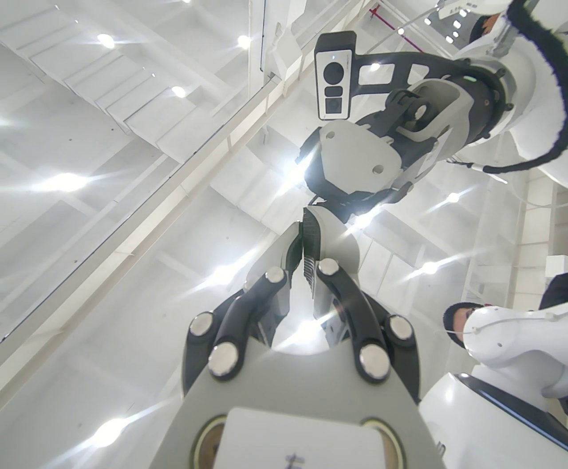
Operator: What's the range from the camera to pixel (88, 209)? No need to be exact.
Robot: 3.7 meters.
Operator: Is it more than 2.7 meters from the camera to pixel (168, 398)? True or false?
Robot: True.
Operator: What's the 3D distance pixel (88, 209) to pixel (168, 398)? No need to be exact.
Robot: 3.8 meters.
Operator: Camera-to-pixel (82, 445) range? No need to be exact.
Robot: 3.1 meters.
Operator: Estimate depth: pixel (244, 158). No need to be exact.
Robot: 5.2 meters.
